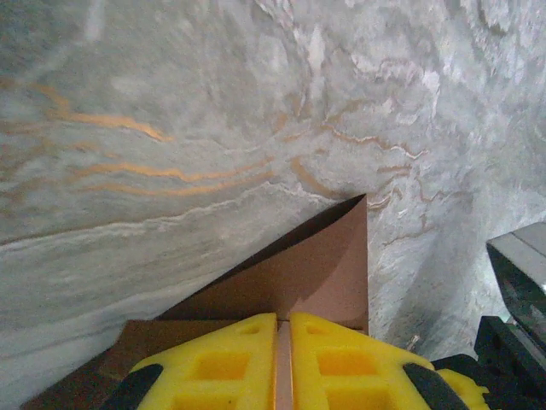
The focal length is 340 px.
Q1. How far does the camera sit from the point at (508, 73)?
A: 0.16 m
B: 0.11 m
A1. A

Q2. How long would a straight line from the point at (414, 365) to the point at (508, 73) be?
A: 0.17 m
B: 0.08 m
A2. A

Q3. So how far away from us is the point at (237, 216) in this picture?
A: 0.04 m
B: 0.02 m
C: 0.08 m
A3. C

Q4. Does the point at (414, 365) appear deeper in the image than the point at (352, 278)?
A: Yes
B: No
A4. B

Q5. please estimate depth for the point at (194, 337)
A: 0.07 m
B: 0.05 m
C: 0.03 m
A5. A

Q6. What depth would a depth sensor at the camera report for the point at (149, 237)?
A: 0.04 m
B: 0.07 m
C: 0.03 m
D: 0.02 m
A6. B

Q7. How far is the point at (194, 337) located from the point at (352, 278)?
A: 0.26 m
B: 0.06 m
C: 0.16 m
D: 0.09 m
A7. B

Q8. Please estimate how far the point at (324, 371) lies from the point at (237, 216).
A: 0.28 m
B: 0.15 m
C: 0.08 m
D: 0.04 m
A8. D

